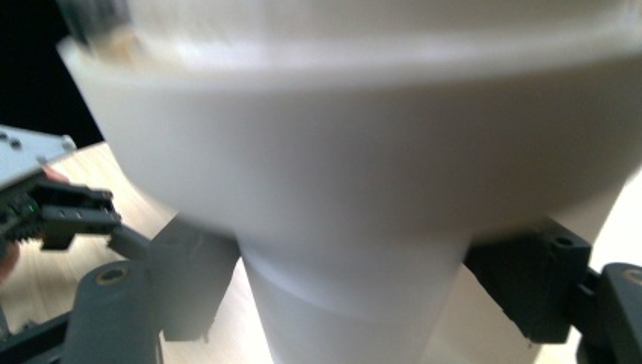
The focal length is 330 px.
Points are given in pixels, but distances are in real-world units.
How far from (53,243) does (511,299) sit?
0.945 ft

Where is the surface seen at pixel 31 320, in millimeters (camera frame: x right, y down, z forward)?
(-200, 95, 226)

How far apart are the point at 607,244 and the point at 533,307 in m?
0.276

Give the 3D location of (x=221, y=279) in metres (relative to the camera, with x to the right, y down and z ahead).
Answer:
(-0.024, 0.024, 0.081)

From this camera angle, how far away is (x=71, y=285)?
0.832ft

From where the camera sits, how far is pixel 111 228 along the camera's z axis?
0.246m

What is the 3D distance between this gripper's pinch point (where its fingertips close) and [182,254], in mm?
58

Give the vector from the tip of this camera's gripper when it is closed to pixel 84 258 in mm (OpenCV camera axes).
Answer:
(-210, 56, 166)

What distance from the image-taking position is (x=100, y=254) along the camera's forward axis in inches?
11.16

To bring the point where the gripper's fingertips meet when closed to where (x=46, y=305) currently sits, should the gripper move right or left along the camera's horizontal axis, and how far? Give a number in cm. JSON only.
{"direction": "left", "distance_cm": 20.9}

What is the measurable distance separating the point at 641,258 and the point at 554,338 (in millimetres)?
278

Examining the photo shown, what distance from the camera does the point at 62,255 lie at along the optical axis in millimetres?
283

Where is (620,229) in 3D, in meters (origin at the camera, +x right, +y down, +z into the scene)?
(0.263, 0.041, 0.286)

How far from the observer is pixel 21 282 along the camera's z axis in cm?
25.6

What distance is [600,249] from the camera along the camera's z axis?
10.44 inches

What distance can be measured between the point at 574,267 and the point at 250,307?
20.3 cm

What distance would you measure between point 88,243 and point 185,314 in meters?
0.289

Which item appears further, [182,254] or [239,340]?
[239,340]

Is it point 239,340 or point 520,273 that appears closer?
point 520,273

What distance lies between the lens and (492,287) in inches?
3.27

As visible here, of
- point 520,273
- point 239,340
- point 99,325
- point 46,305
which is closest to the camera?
point 99,325

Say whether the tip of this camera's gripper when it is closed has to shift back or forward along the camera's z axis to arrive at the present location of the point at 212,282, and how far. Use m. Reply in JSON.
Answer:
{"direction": "back", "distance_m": 0.034}

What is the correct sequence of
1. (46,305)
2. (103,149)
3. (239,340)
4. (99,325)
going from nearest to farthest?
(99,325), (239,340), (46,305), (103,149)

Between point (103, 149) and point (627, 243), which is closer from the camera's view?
point (627, 243)

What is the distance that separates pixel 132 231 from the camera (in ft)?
0.837

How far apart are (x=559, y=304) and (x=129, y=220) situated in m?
0.353

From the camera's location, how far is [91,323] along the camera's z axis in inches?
2.04
